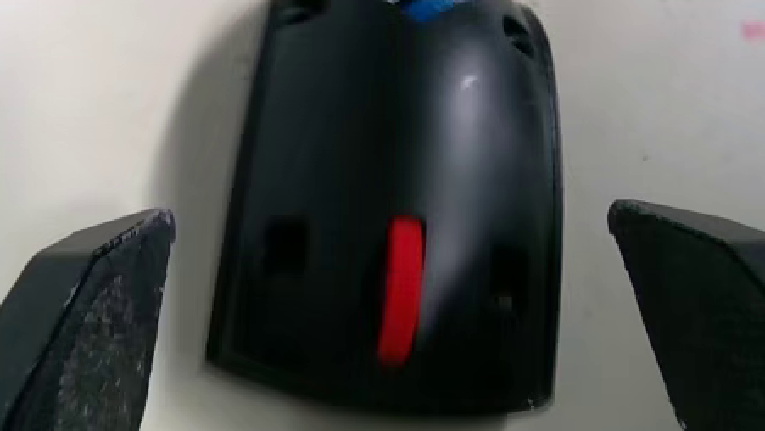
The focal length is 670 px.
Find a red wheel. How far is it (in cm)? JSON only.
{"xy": [402, 289], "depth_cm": 10.5}
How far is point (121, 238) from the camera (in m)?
0.08
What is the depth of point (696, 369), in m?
0.08
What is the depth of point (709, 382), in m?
0.08
